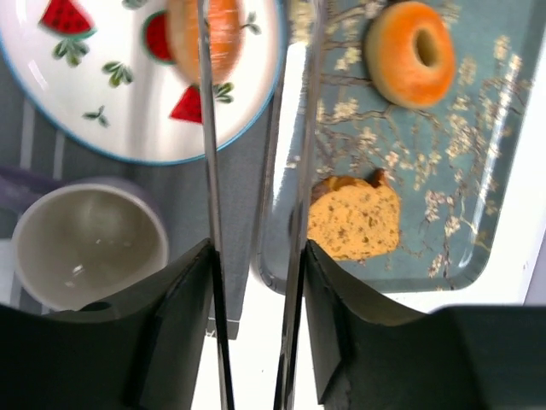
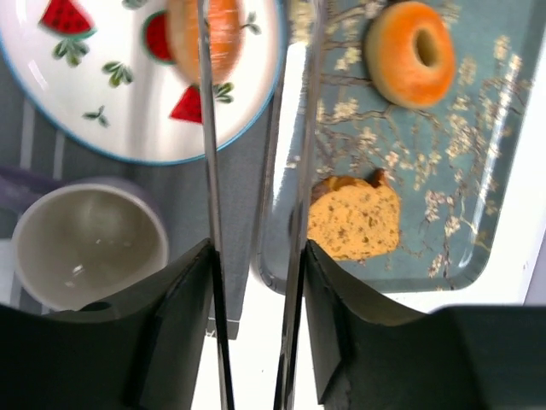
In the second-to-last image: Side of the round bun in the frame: right.
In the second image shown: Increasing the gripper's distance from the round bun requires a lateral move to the left.
